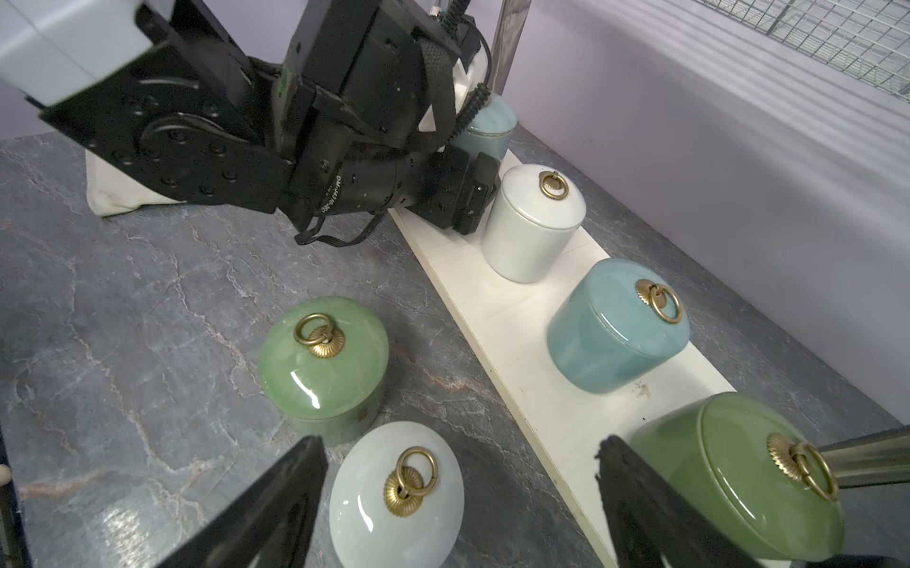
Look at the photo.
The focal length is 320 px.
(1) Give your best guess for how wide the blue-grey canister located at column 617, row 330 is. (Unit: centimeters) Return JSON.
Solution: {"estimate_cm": 9.7}
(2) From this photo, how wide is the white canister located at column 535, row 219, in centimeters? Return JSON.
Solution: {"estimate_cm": 6.9}
